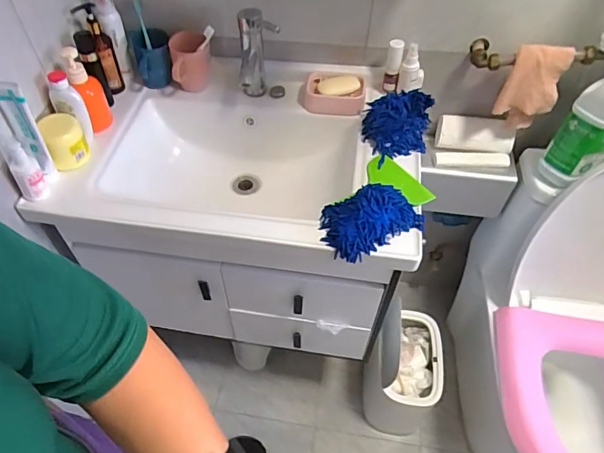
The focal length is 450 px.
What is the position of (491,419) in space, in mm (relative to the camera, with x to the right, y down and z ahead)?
(508, 525, 1238)

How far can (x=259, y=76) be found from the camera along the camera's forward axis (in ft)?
3.335

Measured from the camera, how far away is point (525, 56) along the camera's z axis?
0.864 meters

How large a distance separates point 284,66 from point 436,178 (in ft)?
1.425

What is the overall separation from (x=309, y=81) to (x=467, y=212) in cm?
49.4

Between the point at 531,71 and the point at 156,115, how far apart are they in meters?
0.768

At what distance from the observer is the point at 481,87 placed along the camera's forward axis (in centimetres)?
98.5

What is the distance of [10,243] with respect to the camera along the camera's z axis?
0.275 metres

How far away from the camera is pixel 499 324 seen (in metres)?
1.087

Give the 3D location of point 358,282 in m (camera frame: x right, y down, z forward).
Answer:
(0.102, 0.104, 0.835)

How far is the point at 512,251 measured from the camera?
1.073 m

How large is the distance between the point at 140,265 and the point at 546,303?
94.1cm

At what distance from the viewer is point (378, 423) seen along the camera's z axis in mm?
1291

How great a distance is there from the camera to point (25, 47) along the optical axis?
0.778m

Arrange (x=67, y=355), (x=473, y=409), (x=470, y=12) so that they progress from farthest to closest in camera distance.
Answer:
1. (x=473, y=409)
2. (x=470, y=12)
3. (x=67, y=355)

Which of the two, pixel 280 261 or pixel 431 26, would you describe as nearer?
pixel 280 261

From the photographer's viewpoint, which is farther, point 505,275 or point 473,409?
point 473,409

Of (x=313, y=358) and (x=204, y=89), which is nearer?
(x=204, y=89)

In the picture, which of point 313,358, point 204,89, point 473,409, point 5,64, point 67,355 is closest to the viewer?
point 67,355

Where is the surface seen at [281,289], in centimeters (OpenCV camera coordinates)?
(-4.3, 12.6, 89.5)

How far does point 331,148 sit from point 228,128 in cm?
24.5

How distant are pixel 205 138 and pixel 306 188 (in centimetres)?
26.8

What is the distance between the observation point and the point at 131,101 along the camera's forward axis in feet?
3.443
